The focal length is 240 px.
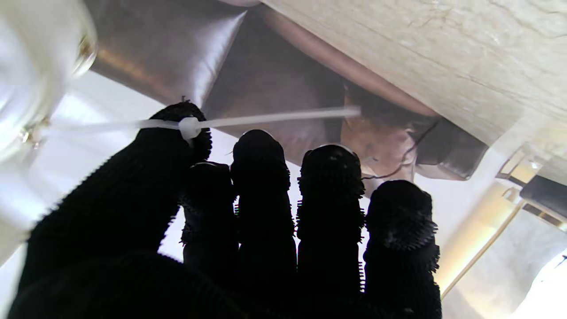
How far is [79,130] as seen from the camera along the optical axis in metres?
0.390

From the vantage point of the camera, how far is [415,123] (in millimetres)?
486

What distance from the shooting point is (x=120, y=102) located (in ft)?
1.288

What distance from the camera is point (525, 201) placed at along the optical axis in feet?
1.724

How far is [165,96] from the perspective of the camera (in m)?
0.402

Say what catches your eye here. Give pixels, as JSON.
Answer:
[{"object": "thin white cable tie", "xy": [248, 120]}]

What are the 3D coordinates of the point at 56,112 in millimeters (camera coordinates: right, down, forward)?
(-351, -88, 379)

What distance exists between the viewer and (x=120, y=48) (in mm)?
377

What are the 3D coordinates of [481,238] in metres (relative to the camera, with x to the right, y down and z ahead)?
(0.496, 0.170, 0.581)

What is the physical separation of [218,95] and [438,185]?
497 millimetres

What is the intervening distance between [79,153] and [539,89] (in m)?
0.588

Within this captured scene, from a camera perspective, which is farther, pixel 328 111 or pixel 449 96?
pixel 328 111

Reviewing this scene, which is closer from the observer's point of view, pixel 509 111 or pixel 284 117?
pixel 509 111

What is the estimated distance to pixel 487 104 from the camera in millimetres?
300

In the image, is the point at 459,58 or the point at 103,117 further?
the point at 103,117

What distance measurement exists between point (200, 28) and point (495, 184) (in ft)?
2.291

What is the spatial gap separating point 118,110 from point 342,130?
15.45 inches

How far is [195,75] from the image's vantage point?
40.3 cm
